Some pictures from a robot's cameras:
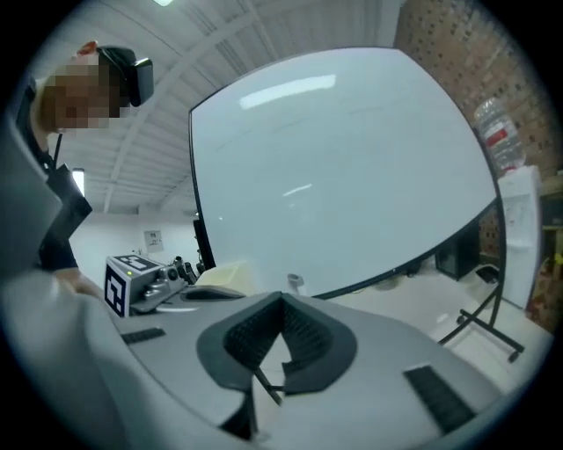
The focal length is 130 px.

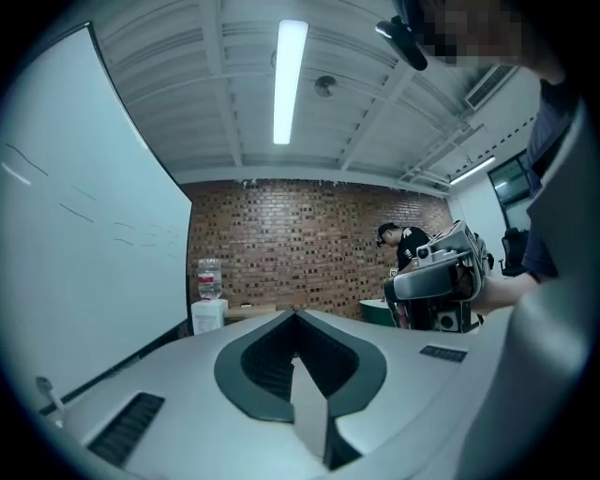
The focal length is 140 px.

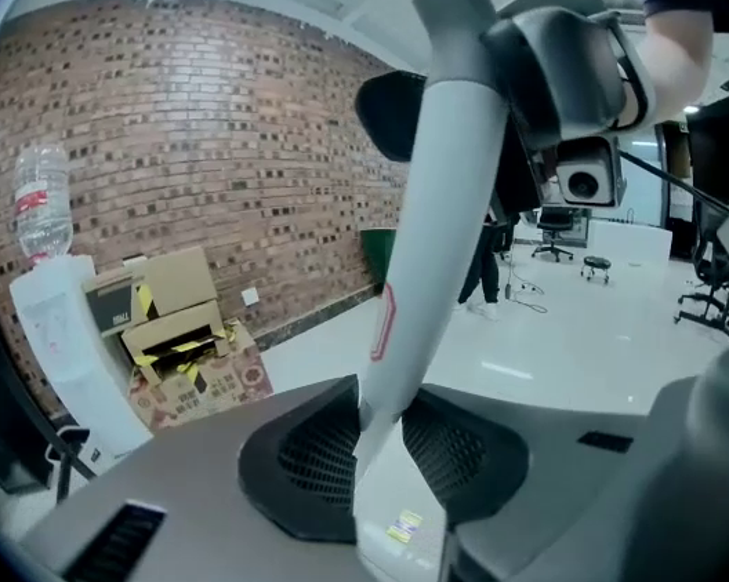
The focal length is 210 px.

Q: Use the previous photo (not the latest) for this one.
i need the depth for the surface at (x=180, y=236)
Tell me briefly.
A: Around 76.1cm.
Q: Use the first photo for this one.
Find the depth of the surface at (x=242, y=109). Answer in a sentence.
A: It's about 35.5cm away.
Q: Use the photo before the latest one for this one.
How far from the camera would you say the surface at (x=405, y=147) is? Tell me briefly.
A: 177.9cm or so.
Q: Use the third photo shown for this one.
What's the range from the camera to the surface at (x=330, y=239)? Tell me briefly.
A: Estimated at 150.2cm.
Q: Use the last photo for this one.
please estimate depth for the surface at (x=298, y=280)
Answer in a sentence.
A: The camera is 139.1cm from the surface at (x=298, y=280).
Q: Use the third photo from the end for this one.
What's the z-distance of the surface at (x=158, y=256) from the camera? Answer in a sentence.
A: It's about 265.0cm away.
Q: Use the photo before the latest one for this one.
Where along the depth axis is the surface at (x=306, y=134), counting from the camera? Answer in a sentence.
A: It's roughly 167.8cm from the lens.
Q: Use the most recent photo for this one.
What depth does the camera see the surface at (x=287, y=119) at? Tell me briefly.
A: Maybe 104.1cm.
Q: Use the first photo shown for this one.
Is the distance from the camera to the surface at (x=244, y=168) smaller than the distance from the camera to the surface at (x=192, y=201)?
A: Yes.
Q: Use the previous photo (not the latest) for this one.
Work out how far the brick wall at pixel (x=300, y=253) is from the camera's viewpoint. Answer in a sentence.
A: The camera is 174.8cm from the brick wall at pixel (x=300, y=253).
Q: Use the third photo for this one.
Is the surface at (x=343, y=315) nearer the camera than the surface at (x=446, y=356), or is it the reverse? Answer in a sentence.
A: The surface at (x=446, y=356) is closer to the camera.
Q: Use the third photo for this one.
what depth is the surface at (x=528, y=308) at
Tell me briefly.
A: 136.1cm, roughly.
